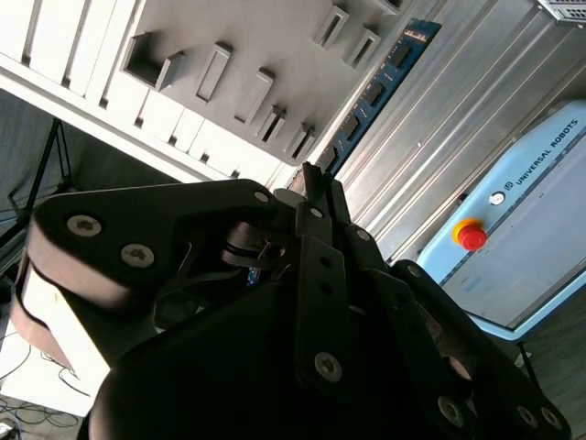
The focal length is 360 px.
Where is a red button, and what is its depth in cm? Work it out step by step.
Location: (469, 236)
Edge pixels: (462, 220), (476, 249)
Apparent size = √((476 − 462)² + (249 − 220)²) = 32 px
True size ≈ 3.7 cm
Depth = focal length × true size ÷ apparent size = 360 × 3.7 ÷ 32 = 41.6 cm
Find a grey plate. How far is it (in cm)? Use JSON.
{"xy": [228, 55], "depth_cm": 34.3}
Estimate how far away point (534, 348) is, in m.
1.889
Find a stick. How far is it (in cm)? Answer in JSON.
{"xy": [374, 91], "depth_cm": 16.0}
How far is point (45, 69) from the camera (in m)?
0.367
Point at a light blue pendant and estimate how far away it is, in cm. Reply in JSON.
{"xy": [521, 228], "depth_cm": 42.8}
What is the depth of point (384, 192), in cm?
44.0
